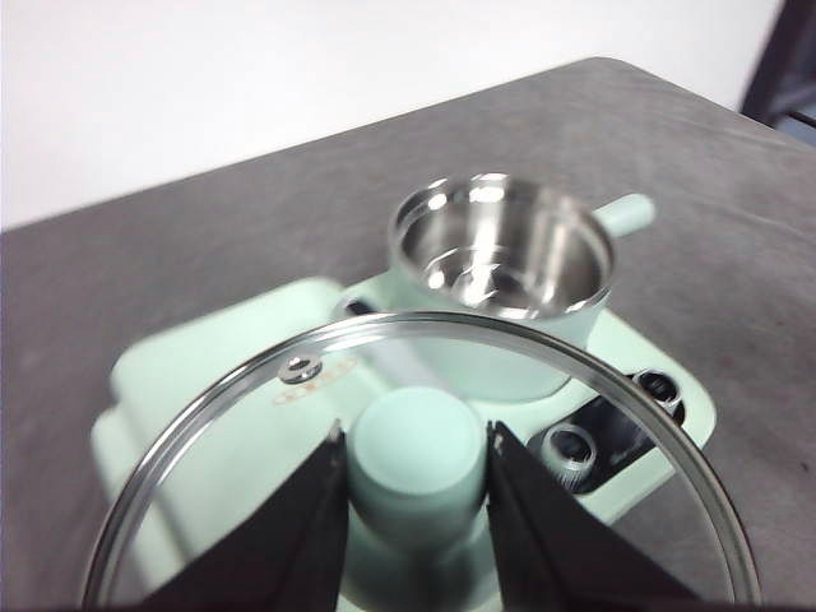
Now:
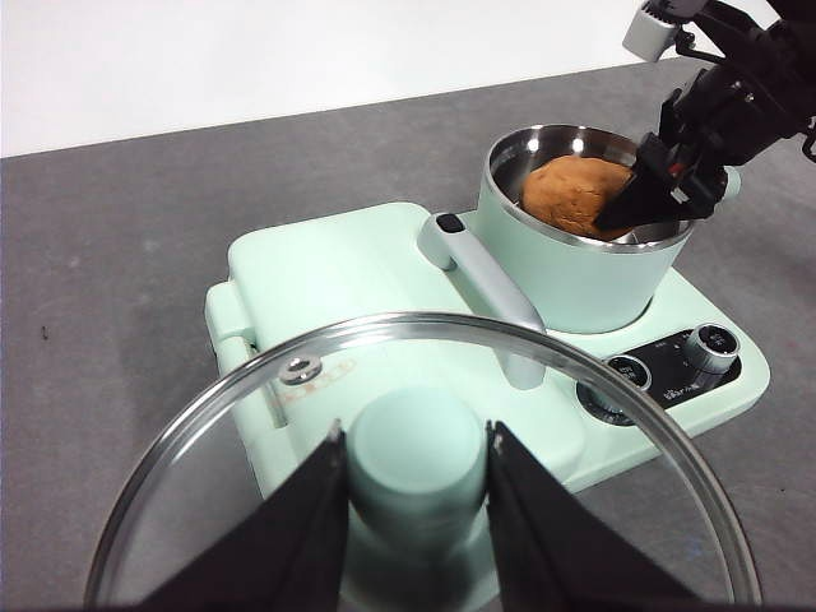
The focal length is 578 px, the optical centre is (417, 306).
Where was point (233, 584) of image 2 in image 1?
on the gripper
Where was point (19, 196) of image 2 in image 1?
out of view
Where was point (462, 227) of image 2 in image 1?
[373, 310]
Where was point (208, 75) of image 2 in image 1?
[75, 152]
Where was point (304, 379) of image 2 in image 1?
moved
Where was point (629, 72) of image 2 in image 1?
[525, 85]
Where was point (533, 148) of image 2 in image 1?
[439, 204]
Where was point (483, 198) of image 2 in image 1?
[394, 271]
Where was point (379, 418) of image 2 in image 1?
moved
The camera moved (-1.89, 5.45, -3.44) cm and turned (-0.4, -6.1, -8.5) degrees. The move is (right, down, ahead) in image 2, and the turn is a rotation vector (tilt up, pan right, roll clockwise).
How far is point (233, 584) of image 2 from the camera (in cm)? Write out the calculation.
Match in image 1: it moves with the camera, so can't triangulate
Estimated depth ~ 7.1 cm
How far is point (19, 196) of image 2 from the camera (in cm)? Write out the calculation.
Match in image 1: out of view, so can't triangulate
Estimated depth ~ 57.0 cm
